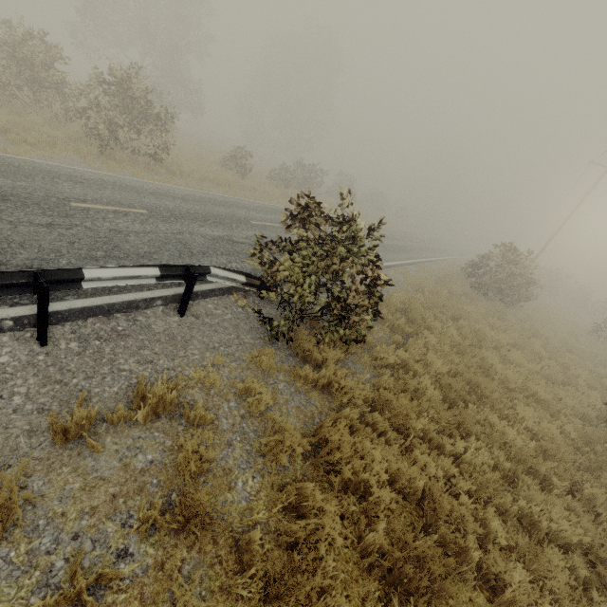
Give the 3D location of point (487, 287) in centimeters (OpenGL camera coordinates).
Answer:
(1043, 89, -1725)

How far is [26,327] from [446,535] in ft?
18.8

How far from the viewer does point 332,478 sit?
358 cm

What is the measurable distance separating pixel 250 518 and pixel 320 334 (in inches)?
145

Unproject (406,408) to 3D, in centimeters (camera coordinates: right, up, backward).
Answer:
(170, -173, -501)

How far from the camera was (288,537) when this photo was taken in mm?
3047

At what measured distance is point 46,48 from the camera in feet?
44.9

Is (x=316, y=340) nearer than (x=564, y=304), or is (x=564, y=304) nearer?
(x=316, y=340)

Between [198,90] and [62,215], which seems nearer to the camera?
[62,215]

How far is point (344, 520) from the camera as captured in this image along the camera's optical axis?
3533mm

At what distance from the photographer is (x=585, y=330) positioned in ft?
69.2

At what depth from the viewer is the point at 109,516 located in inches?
101

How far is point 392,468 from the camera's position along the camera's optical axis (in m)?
4.07

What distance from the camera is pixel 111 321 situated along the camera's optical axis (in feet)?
14.8

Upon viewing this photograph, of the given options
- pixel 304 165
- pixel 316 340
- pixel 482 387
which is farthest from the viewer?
pixel 304 165

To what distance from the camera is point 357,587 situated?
3.00 m

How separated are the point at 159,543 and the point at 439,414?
460cm

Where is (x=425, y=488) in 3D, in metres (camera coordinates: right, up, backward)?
(1.58, -2.41, -3.95)

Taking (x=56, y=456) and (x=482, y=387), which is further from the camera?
(x=482, y=387)

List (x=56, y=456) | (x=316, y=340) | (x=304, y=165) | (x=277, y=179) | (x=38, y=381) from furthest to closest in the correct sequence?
(x=304, y=165)
(x=277, y=179)
(x=316, y=340)
(x=38, y=381)
(x=56, y=456)

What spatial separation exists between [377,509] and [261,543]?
145cm

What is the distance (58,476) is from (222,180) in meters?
16.5
